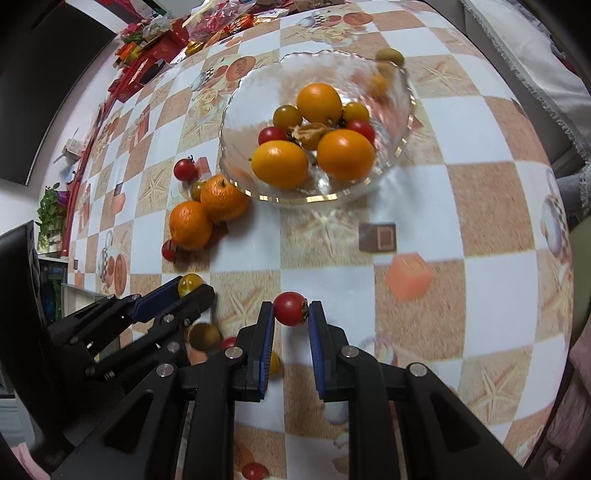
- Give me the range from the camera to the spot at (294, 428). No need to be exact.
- 14 cm
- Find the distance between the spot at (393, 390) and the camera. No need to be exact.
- 6 cm
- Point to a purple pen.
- no purple pen in this image
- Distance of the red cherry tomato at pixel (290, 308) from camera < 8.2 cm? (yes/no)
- no
